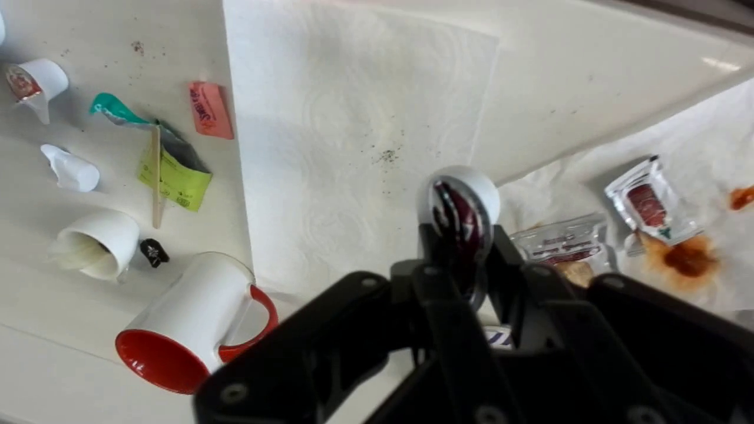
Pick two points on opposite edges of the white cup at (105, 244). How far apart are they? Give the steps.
Real size: about 6.0 cm
Edge pixels: (81, 218), (126, 266)
Size in pixels = sqrt((126 - 81)^2 + (266 - 218)^2) = 66 px
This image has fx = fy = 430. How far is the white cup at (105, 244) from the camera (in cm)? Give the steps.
Distance = focal length * real size / size in pixels = 430 * 6.0 / 66 = 39.1 cm
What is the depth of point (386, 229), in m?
0.37
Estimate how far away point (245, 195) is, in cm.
38.3
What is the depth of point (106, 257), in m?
0.43
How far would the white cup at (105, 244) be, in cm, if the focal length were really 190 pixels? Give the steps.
Distance = focal length * real size / size in pixels = 190 * 6.0 / 66 = 17.3 cm
